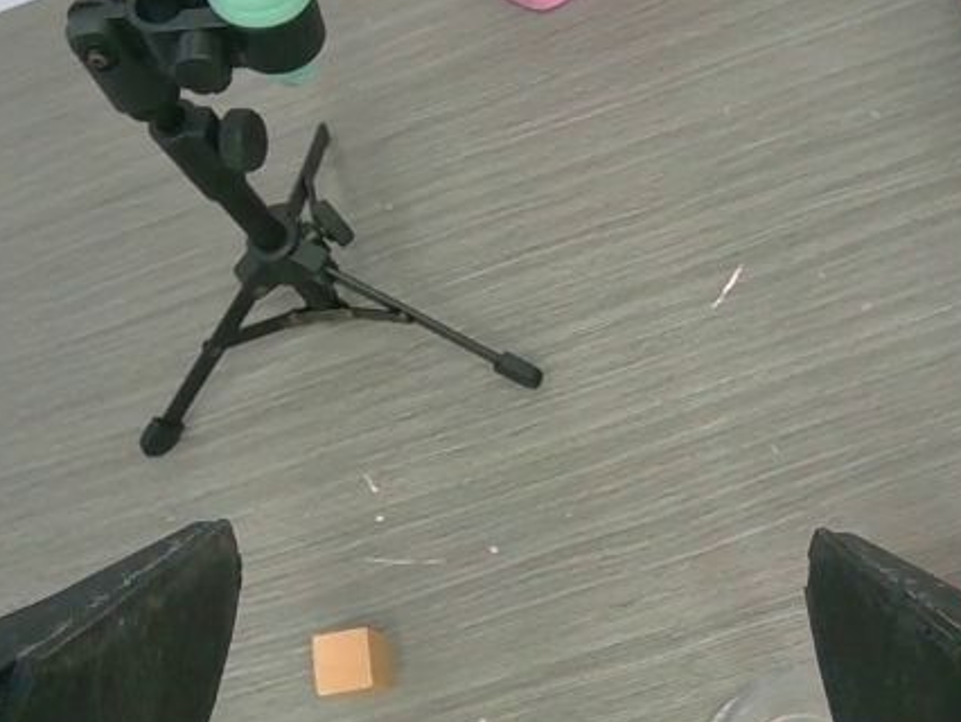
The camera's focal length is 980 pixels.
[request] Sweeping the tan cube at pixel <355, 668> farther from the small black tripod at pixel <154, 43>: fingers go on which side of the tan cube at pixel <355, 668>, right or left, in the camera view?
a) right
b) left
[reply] b) left
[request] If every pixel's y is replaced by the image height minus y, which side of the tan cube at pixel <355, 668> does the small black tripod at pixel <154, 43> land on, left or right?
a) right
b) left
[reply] b) left
